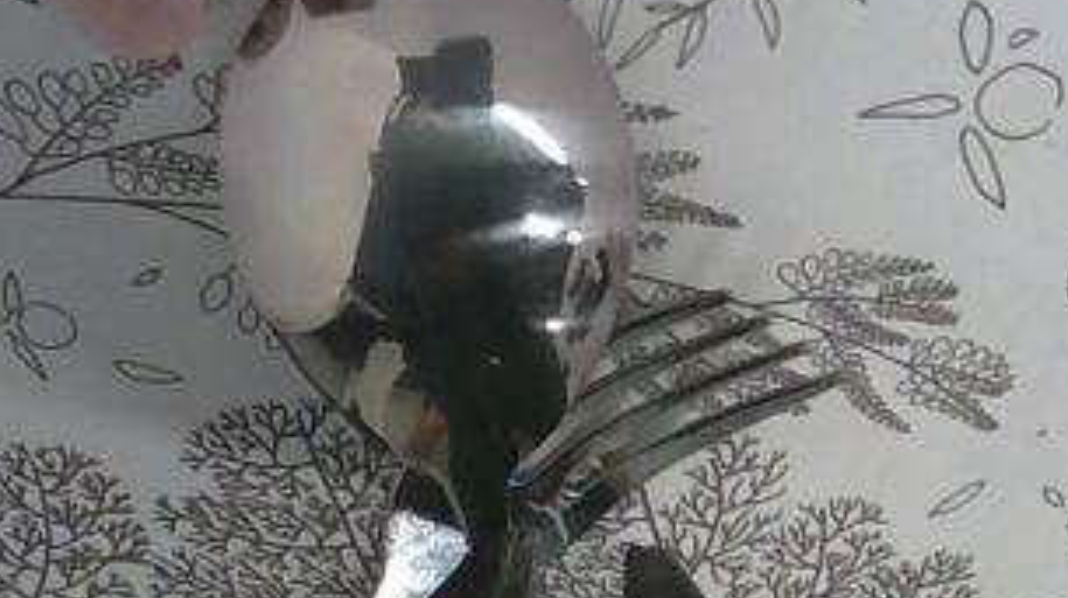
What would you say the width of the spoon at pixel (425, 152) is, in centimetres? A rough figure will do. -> 4
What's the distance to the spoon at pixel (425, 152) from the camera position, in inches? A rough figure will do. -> 5
